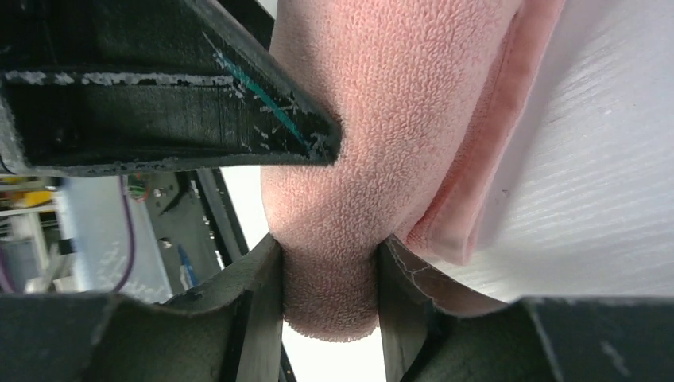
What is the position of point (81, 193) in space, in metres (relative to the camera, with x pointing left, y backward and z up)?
(0.423, -0.567, -0.002)

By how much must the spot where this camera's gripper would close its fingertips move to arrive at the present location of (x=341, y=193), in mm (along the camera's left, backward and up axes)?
(-3, 46, 16)

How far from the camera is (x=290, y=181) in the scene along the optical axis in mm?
107

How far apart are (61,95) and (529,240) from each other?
0.161 meters

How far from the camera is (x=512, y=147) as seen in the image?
13.6 centimetres

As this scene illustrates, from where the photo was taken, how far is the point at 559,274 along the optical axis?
0.131 m

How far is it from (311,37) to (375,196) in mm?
49

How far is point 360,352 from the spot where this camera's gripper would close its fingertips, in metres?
0.097

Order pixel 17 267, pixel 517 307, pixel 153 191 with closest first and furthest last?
pixel 517 307, pixel 153 191, pixel 17 267

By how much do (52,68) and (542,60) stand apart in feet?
0.494

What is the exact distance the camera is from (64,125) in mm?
87

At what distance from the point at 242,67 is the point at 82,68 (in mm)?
37

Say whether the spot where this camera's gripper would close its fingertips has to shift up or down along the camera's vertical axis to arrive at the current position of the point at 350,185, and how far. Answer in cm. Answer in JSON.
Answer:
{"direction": "up", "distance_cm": 1.9}

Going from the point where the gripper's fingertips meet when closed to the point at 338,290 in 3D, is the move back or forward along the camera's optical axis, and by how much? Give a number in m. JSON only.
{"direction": "back", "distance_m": 0.031}

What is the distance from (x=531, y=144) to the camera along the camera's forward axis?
132mm

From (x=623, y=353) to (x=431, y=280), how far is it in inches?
2.18

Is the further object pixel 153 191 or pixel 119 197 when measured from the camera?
pixel 119 197

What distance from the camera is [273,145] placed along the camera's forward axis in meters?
0.095

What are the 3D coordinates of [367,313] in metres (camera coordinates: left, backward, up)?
(-0.012, -0.126, -0.044)

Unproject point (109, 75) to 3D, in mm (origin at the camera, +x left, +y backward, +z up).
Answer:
(54, -81, 28)

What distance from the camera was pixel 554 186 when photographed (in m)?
0.129

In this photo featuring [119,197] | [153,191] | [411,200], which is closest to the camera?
[411,200]

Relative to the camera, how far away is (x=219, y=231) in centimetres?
30.0

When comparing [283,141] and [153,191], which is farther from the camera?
[153,191]

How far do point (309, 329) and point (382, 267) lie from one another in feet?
0.129

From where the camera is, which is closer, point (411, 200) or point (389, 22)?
point (389, 22)

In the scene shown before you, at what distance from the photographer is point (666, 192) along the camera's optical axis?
10.9 centimetres
